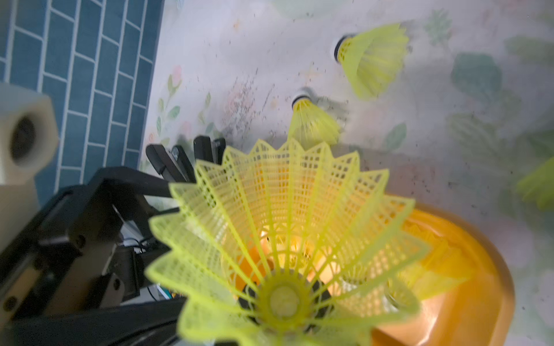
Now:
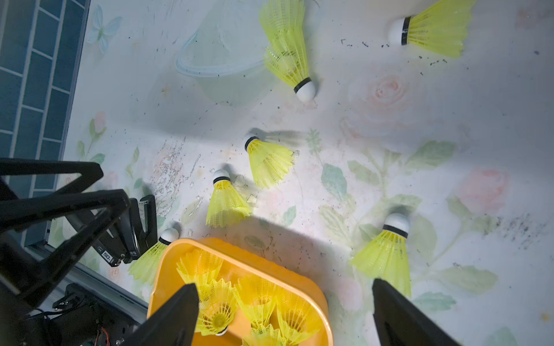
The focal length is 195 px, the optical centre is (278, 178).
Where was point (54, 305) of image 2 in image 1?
[138, 243]
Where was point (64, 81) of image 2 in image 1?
[148, 51]
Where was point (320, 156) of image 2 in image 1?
[449, 44]
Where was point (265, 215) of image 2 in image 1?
[358, 141]
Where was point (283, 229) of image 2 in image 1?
[385, 156]
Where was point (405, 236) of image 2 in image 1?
out of view
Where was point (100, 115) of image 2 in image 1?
[177, 69]
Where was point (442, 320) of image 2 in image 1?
out of view
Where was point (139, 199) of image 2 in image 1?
[211, 143]
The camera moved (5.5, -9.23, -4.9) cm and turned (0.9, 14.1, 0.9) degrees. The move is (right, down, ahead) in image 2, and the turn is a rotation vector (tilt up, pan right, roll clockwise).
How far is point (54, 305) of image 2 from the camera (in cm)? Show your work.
Same point in image 1: (138, 243)
Lens distortion: small, but non-square pixels can throw off triangulation
Depth ≈ 38.6 cm
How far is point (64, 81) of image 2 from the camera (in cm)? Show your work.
Same point in image 1: (148, 51)
Lens distortion: small, but non-square pixels can throw off triangulation
Depth ≈ 50.0 cm
